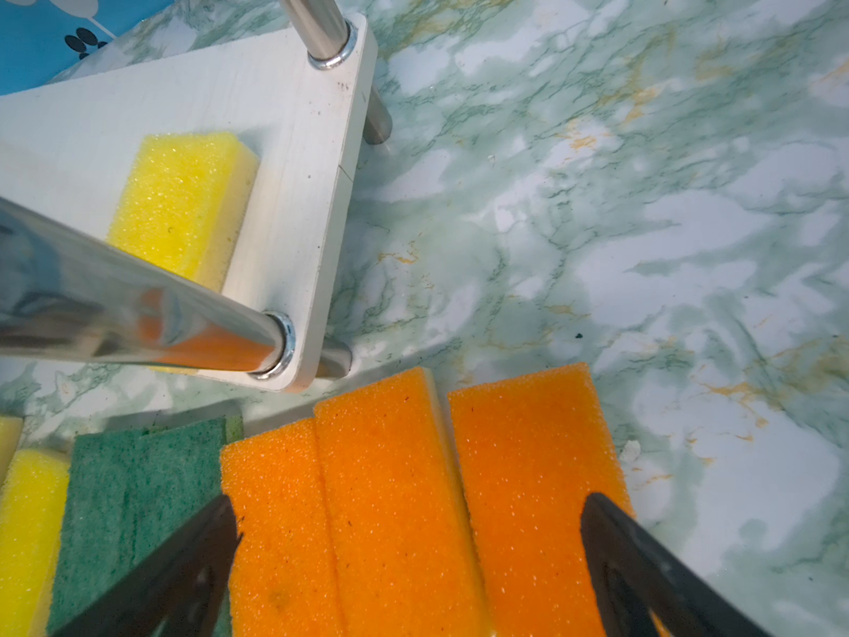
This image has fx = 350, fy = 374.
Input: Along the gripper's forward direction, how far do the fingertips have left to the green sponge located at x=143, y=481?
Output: about 10.0 cm
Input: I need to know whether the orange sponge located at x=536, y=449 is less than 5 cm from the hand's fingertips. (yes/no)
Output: no
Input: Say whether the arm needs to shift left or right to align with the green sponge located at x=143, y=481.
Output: left
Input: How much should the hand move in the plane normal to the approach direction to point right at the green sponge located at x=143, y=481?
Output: left: 17.1 cm / down: 11.2 cm
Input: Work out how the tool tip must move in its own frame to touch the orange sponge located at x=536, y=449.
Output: right: 6.0 cm / down: 3.9 cm / forward: 5.5 cm
